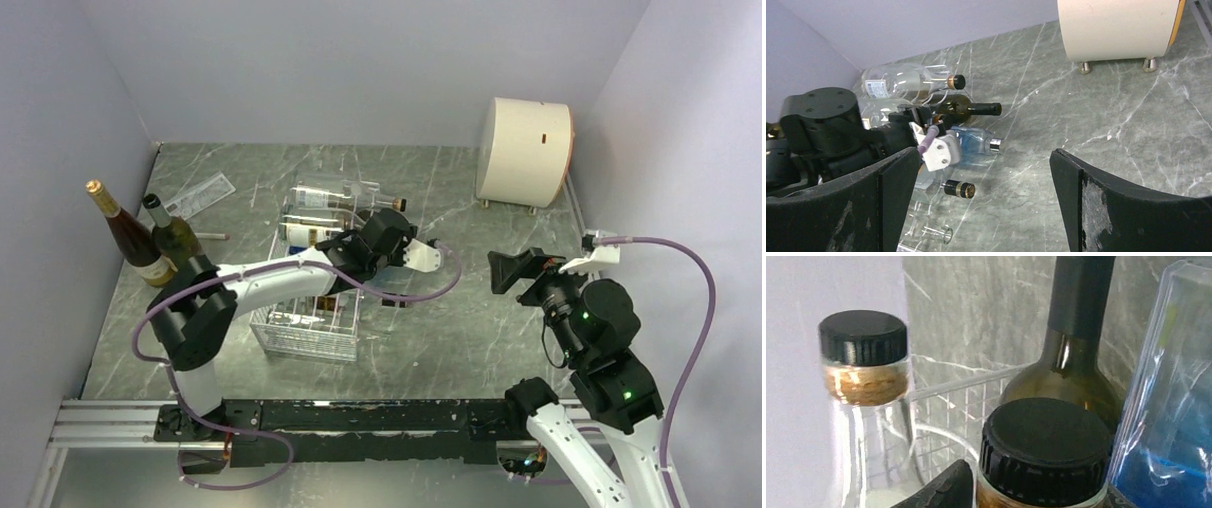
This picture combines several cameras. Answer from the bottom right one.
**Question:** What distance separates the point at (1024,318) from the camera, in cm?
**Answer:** 33 cm

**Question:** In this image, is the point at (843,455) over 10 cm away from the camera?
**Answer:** Yes

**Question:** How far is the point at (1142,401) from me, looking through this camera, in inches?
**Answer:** 6 in

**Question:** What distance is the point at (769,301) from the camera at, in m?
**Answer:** 0.45 m

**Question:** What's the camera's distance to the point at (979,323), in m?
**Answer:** 0.39 m

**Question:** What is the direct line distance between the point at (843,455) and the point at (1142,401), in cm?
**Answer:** 12 cm

